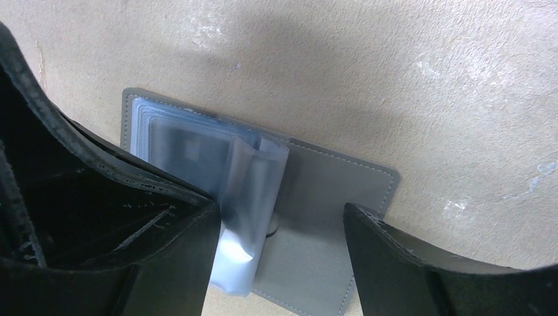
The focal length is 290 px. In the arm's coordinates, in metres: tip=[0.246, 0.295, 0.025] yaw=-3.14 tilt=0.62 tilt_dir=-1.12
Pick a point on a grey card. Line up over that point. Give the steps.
Grey card: pixel (304, 280)
Going straight down, the gripper lands at: (288, 201)
Offset right in the image ~ 0.010 m
Offset up in the image ~ -0.052 m
Image right, in the arm's axes = (cos(yaw), sin(yaw)) = (cos(-3.14), sin(-3.14)) = (-1.000, -0.002)
Image up, in the arm's axes = (-sin(yaw), cos(yaw)) = (0.002, -1.000)
Move = offset right * image right + offset up * image up = 0.010 * (-1.000, -0.002) + (-0.052) * (0.002, -1.000) = (-0.010, 0.052) m
New position = tip + move = (0.246, 0.295) + (-0.010, 0.052) = (0.236, 0.347) m
Length of the move = sqrt((-0.010)**2 + 0.052**2) = 0.053 m
Lined up before moving (within 0.02 m)? 0.053 >= 0.02, so no
